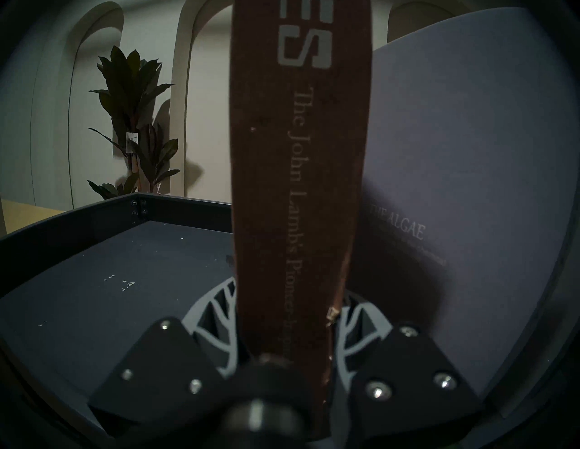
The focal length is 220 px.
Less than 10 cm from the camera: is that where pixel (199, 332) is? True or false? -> True.
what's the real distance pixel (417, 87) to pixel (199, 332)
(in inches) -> 6.5 in.
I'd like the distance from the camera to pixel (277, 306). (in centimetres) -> 8.1 cm.
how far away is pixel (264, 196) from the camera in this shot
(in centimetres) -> 6.7 cm.
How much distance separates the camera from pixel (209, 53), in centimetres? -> 135.8 cm.
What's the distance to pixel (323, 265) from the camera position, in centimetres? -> 7.7 cm.
